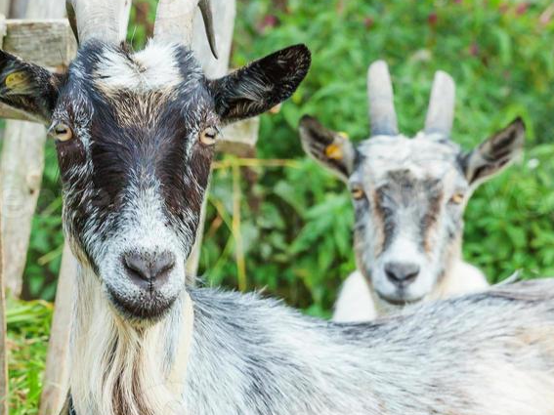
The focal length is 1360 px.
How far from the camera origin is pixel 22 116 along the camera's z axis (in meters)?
3.69

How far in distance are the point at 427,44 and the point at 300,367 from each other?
3752 mm

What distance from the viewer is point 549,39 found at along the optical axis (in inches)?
277

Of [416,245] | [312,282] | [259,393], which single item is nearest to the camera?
[259,393]

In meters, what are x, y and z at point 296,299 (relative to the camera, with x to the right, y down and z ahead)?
(0.09, 0.43, 6.40)

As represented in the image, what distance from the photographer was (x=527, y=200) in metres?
6.08

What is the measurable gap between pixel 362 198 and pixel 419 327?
124 centimetres

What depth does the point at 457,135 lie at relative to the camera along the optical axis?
6291mm

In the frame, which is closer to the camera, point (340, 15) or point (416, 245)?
point (416, 245)

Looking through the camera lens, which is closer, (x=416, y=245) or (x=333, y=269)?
(x=416, y=245)

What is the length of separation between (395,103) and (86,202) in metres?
3.71

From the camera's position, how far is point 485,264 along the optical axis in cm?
612

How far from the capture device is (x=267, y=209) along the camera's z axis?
6.21 metres

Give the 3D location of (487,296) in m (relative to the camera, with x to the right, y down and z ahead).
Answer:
(0.59, 0.25, 3.83)

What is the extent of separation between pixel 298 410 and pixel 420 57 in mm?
3608

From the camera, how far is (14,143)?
15.1ft

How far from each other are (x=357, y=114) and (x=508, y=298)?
8.03ft

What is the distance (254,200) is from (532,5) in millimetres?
2209

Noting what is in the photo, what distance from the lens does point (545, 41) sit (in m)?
7.01

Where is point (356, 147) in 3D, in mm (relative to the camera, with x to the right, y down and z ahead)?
(289, -217, 5001)

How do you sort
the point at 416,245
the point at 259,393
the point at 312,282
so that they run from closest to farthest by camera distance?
the point at 259,393 < the point at 416,245 < the point at 312,282

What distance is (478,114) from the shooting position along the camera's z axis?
639 cm
